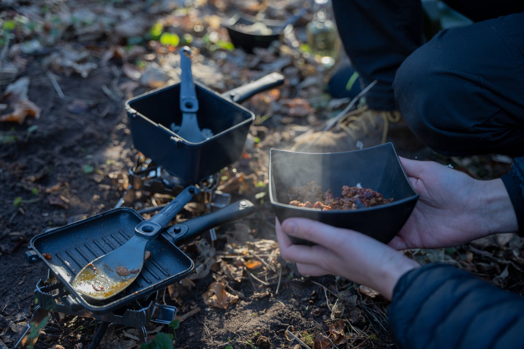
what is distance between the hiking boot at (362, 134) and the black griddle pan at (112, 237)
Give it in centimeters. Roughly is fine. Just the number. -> 44
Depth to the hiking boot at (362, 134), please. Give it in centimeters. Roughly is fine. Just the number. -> 81
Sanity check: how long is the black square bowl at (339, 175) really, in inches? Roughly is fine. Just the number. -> 7
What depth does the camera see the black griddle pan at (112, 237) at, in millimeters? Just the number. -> 552
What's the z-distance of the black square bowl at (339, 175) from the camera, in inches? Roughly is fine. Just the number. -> 23
